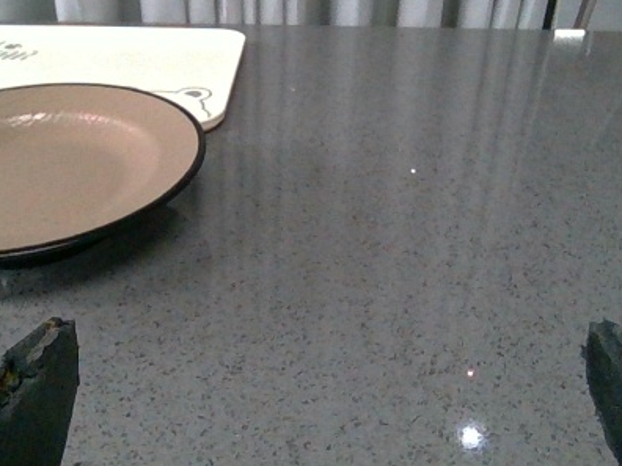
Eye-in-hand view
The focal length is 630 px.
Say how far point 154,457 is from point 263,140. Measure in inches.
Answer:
12.1 inches
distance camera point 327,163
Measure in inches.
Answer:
18.8 inches
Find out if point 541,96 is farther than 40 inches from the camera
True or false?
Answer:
false
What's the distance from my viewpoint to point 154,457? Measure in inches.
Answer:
10.0 inches
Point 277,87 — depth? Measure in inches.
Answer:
24.2 inches
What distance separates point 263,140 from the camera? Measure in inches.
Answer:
20.0 inches
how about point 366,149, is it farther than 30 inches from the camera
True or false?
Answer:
false
